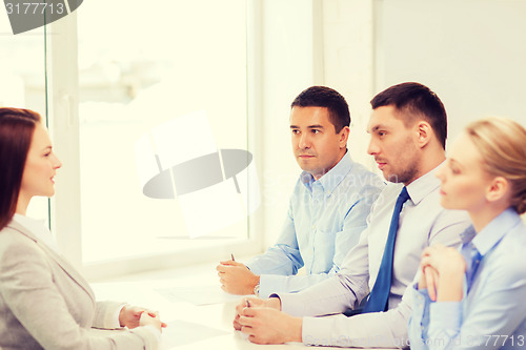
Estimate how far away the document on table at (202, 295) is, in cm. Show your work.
Endpoints: (162, 295), (238, 295)
True span: about 18.7 cm
Span in the image = 238 - 162 = 76 px
Focal length: about 1130 px
Depth = focal length * true span / span in the image = 1130 * 18.7 / 76 = 278.0 cm
